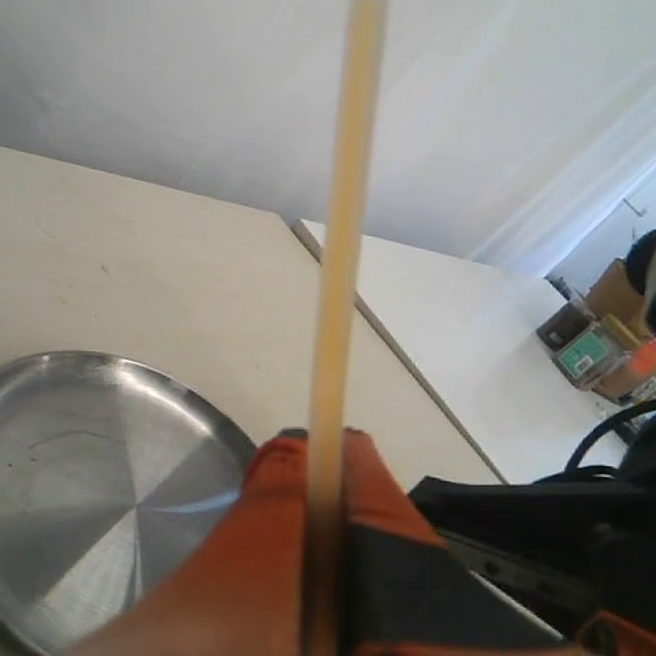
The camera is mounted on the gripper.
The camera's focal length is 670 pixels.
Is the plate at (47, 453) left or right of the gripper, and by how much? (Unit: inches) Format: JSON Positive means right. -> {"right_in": -7.0}
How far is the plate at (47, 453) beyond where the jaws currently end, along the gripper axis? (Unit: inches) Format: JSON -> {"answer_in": 10.8}
